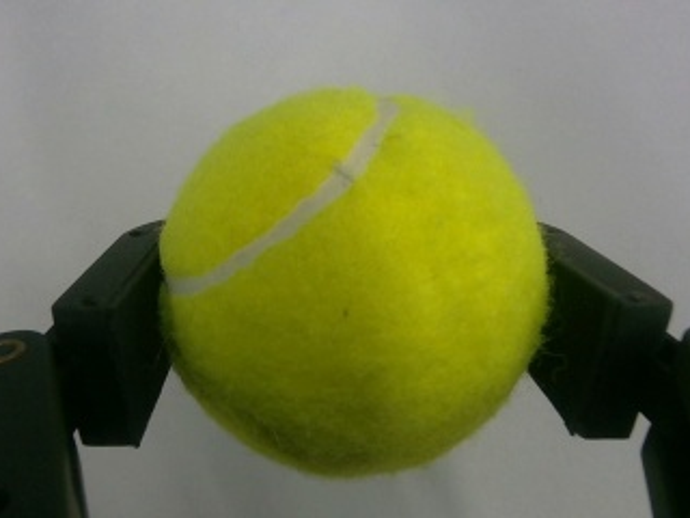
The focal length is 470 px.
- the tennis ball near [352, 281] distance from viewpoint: 6.5 centimeters
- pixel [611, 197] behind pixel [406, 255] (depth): 10.6 centimeters
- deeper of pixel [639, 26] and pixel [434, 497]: Pixel [639, 26]
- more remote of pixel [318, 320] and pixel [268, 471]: Pixel [268, 471]
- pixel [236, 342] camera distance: 6.9 centimeters
